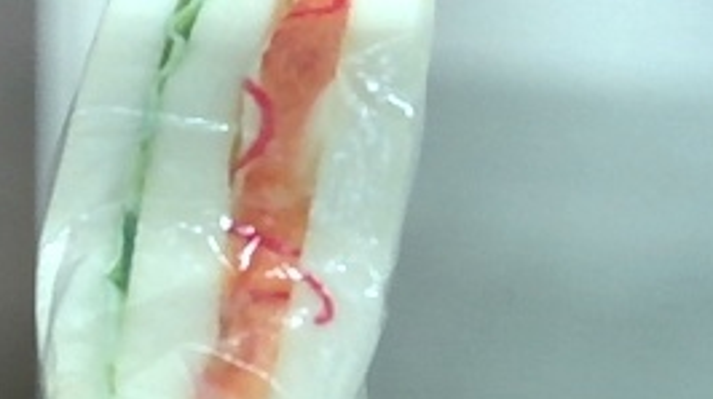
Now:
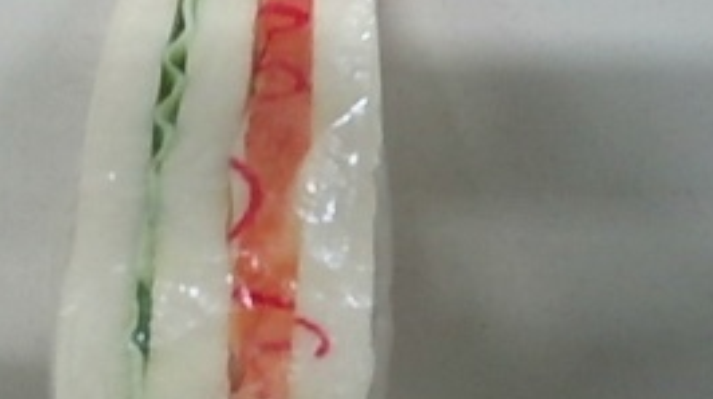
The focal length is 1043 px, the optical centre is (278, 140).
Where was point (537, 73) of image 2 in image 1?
out of view
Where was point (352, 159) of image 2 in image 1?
moved
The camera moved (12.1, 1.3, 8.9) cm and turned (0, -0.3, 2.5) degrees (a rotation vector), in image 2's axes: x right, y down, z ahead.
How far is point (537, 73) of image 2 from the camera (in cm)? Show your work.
Same point in image 1: out of view, so can't triangulate
Depth ~ 21.5 cm
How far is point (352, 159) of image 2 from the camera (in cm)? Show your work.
Same point in image 1: it moved, so can't triangulate
Depth ~ 16.5 cm
